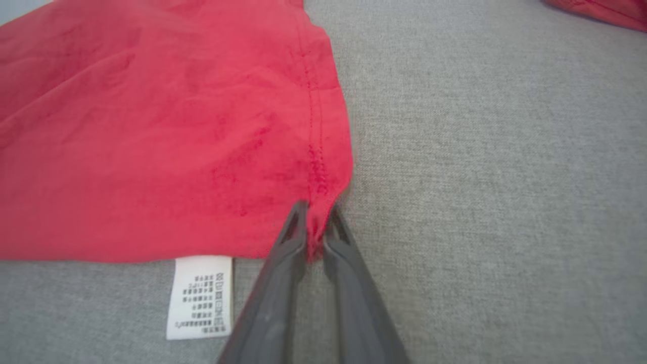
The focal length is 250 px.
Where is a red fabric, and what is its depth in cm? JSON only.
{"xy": [317, 223], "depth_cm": 9.4}
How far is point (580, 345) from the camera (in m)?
0.077
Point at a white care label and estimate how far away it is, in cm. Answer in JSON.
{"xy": [199, 296], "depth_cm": 9.5}
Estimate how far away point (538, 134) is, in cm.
11.5
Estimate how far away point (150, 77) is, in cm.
14.8
